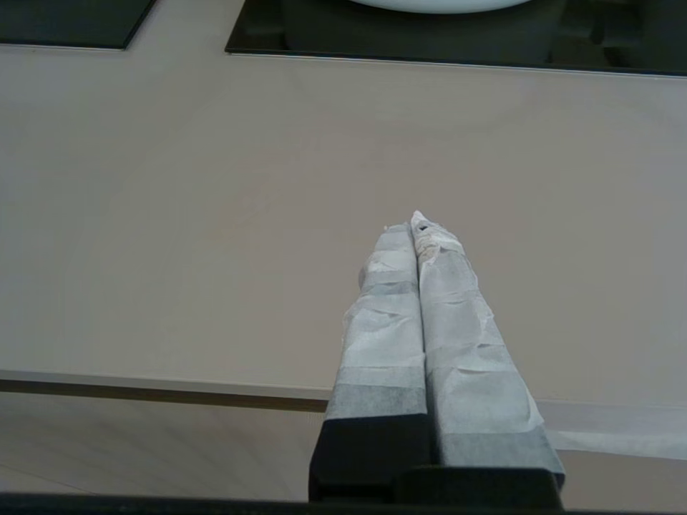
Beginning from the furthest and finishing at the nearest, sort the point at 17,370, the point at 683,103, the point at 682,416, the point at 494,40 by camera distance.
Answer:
1. the point at 494,40
2. the point at 683,103
3. the point at 17,370
4. the point at 682,416

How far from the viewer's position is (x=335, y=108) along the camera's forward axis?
0.330 metres

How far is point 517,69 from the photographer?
34.2 cm

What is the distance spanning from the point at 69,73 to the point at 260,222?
0.218 m

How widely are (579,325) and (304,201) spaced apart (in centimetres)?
17.2

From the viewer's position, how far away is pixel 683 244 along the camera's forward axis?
253mm

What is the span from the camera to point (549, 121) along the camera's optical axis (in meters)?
0.312

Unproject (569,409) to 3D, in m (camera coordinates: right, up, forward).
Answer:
(0.108, -0.073, 0.211)

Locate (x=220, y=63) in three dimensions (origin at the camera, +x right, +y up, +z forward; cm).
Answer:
(-9.5, 15.0, 36.4)

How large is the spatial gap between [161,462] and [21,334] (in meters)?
0.104

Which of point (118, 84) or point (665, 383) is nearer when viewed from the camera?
point (665, 383)

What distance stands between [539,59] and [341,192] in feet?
0.651

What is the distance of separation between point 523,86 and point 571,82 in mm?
37

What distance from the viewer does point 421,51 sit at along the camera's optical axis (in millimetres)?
357

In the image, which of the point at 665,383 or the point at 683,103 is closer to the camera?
the point at 665,383

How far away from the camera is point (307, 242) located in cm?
27.1

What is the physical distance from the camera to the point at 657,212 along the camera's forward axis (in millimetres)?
267

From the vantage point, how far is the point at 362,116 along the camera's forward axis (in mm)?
325

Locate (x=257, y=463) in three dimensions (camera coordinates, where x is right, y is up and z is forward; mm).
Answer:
(-40, -97, 219)

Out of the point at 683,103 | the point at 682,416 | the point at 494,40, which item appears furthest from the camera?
the point at 494,40

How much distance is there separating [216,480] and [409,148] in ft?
0.730

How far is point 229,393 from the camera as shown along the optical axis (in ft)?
0.753
